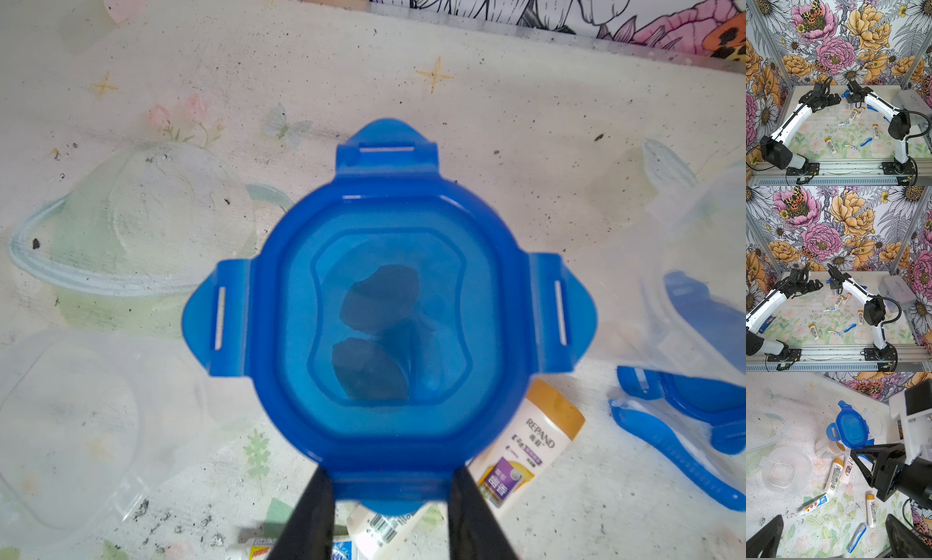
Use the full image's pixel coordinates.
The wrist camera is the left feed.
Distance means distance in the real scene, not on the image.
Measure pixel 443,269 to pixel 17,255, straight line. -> about 0.42 m
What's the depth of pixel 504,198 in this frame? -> about 0.27 m
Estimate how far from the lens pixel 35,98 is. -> about 0.34 m
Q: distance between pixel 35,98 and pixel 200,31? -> about 0.18 m
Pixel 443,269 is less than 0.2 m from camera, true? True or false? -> true
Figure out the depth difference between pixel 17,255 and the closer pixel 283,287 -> about 0.22 m
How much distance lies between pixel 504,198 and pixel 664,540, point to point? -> about 0.27 m
